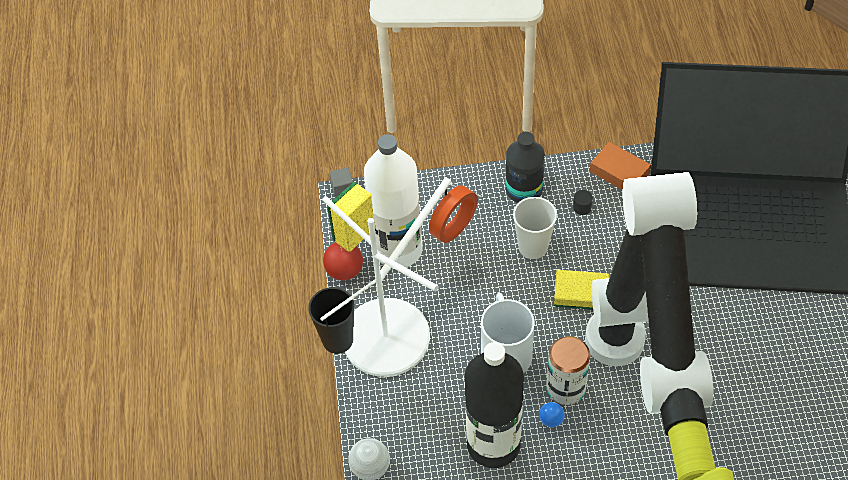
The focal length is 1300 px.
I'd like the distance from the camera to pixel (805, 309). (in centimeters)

roughly 224 cm

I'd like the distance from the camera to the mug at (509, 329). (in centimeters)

roughly 222 cm

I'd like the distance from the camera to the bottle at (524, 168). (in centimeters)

roughly 230 cm

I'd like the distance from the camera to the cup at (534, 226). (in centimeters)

roughly 232 cm

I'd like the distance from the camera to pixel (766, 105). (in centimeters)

roughly 231 cm

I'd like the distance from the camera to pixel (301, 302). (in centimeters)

roughly 336 cm

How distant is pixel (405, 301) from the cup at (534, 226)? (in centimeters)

roughly 27 cm

